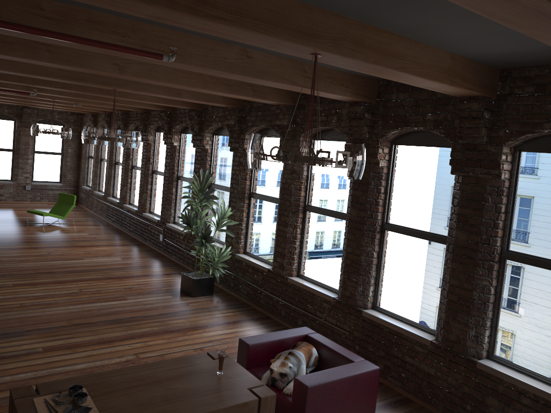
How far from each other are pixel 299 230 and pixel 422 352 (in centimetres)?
248

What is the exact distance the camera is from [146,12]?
258 centimetres

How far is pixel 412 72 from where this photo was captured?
144 inches

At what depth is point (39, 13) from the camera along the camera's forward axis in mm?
3439

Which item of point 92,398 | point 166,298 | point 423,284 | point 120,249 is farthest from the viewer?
point 120,249

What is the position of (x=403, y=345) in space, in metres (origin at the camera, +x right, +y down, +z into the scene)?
(1.38, 1.73, 5.13)

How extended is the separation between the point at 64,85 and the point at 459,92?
20.0ft

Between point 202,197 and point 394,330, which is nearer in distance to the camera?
point 394,330

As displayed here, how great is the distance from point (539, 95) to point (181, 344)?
185 inches

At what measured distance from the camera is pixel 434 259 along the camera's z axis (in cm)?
506

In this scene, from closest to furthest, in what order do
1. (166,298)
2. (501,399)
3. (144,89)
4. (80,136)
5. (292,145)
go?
(292,145) < (501,399) < (144,89) < (166,298) < (80,136)

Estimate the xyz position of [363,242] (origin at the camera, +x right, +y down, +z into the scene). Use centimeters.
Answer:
(105, 69, 569)

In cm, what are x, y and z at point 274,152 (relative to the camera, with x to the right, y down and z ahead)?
(0, -20, 294)

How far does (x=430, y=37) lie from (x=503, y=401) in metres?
3.21

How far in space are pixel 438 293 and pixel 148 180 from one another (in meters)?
8.19

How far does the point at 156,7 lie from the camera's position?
8.08 feet

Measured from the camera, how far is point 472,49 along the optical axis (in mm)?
3746

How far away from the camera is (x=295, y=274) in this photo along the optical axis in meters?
6.87

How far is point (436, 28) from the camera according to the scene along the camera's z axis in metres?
3.27

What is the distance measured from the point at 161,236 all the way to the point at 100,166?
5869 millimetres

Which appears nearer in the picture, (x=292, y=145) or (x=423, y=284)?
(x=292, y=145)

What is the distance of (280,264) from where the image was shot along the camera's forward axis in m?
6.98

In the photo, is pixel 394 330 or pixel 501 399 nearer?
pixel 501 399
